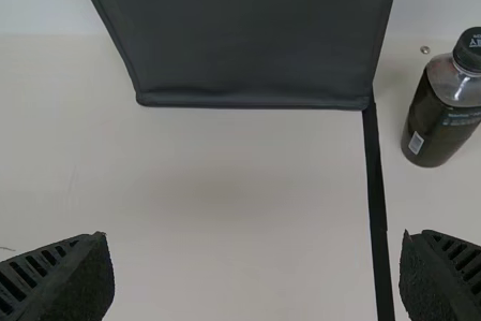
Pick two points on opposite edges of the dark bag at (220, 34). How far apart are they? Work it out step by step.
Physical span ~ 29.3 cm
Edge pixels: (110, 34), (382, 34)
Span in pixels = 382 - 110 = 272 px
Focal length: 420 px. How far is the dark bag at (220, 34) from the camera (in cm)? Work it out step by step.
Depth = focal length * physical span / span in pixels = 420 * 29.3 / 272 = 45.2 cm
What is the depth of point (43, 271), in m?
0.092
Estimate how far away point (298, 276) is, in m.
0.451
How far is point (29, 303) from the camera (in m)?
0.080
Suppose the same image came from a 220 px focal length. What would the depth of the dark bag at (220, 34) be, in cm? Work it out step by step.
Depth = focal length * physical span / span in pixels = 220 * 29.3 / 272 = 23.7 cm
